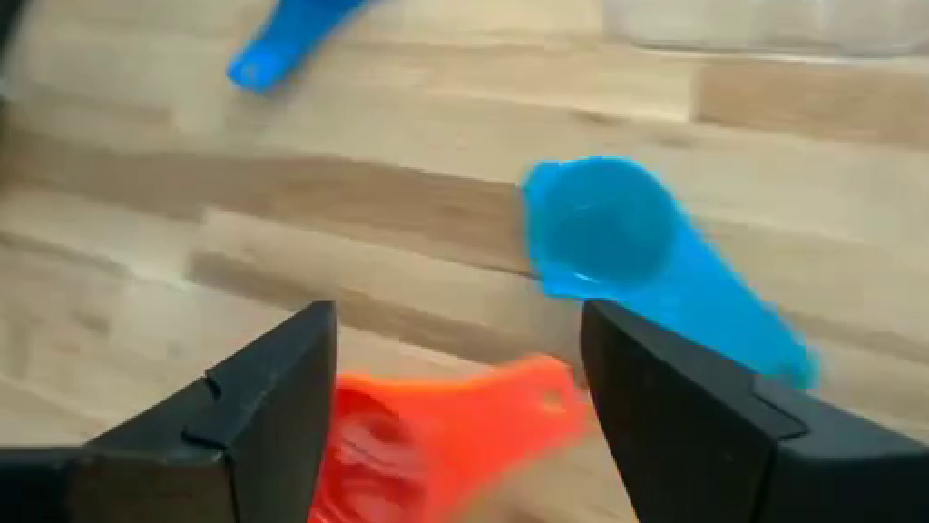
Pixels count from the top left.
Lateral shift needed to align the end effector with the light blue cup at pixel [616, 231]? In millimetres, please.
Looks like 79 millimetres right.

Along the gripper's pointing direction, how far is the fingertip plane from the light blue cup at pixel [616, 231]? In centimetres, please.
Approximately 14.4 centimetres.

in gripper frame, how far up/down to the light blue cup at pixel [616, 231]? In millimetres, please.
Move the gripper 37 millimetres down.

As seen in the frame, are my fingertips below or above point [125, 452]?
The fingertips appear above point [125, 452] in the frame.

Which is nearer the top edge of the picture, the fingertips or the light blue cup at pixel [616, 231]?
The light blue cup at pixel [616, 231] is closer to the top edge than the fingertips.

